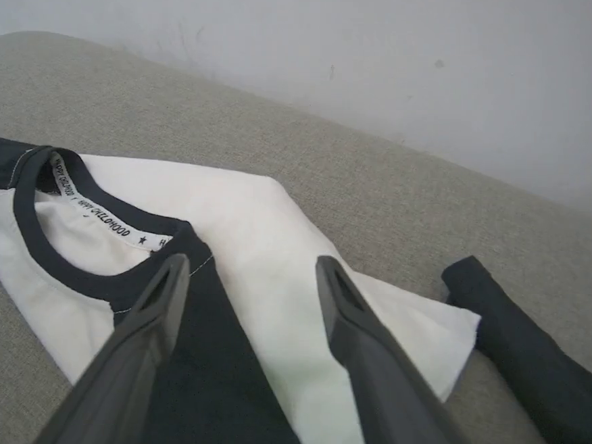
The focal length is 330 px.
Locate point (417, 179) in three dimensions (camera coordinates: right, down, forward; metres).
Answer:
(0.111, -0.039, 0.324)

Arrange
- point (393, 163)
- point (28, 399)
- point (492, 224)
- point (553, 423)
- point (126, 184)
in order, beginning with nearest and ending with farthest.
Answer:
point (28, 399) < point (553, 423) < point (126, 184) < point (492, 224) < point (393, 163)

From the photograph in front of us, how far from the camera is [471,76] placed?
1.290 ft

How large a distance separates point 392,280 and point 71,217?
214 millimetres

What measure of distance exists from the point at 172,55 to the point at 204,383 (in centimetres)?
57.4

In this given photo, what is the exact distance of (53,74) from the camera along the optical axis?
14.45 inches

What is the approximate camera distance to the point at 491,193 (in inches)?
13.00

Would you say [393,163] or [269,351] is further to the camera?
[393,163]

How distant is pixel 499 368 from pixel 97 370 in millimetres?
219

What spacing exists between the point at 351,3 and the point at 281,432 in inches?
16.92

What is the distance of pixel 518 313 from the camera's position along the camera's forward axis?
210mm

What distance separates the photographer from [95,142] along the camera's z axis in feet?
0.926

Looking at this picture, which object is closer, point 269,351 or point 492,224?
point 269,351

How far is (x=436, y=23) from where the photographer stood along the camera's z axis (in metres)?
0.372

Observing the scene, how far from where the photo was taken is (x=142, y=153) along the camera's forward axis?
281mm

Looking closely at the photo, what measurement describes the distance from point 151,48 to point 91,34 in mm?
165

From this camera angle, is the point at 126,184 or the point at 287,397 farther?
the point at 126,184

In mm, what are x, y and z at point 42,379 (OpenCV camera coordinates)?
(-139, 87, 164)

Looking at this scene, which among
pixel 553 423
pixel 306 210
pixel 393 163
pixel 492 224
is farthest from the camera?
pixel 393 163

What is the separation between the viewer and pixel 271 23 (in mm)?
449

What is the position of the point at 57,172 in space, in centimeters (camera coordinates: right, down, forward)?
(-16.9, -3.5, 21.7)

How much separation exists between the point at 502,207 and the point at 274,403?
26.6cm

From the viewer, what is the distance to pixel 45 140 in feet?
0.910
